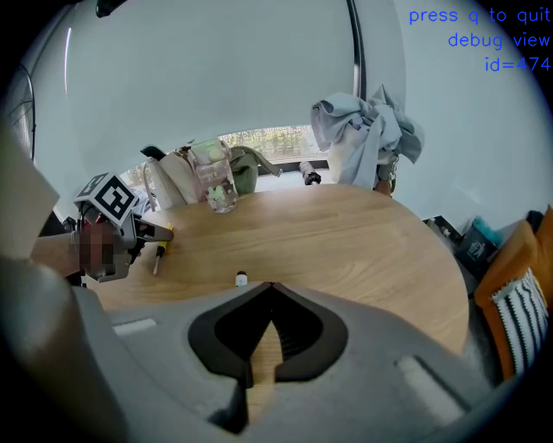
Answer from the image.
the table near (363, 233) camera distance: 22.3 cm.
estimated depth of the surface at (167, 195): 37.4 cm.
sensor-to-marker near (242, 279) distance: 16.8 cm.
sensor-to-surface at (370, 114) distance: 26.9 cm.
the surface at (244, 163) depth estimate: 35.5 cm.
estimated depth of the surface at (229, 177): 29.1 cm.
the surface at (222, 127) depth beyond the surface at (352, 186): 11.4 cm.
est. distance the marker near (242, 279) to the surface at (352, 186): 40.3 cm.
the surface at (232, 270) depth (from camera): 19.5 cm.
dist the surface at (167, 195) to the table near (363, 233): 57.6 cm.
